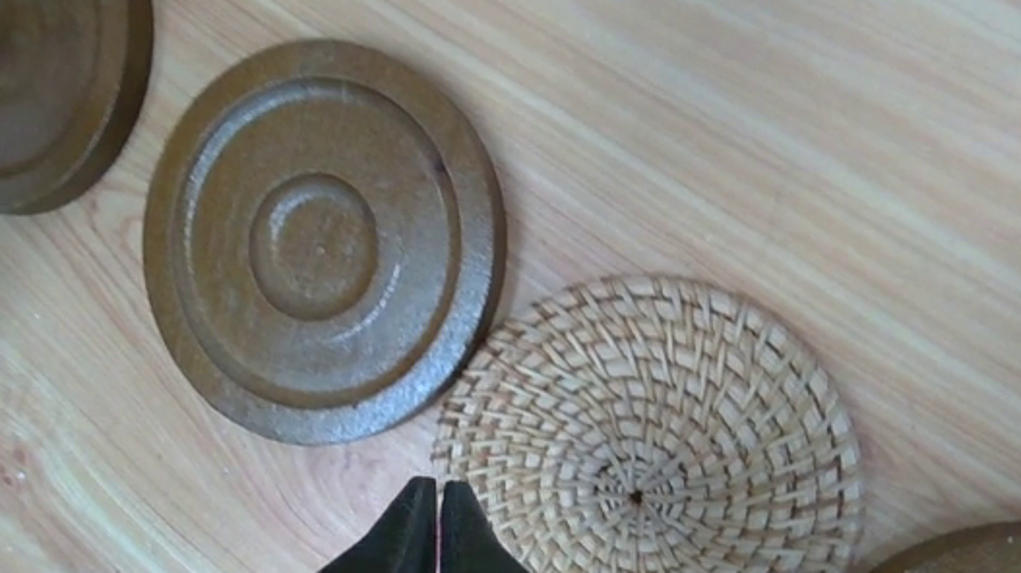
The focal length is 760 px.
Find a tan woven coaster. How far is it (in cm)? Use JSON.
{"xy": [651, 442], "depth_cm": 18.7}
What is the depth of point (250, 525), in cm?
23.3
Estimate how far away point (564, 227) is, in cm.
19.4
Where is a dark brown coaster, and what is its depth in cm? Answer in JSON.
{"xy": [328, 229], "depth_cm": 20.9}
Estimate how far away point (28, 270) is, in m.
0.252
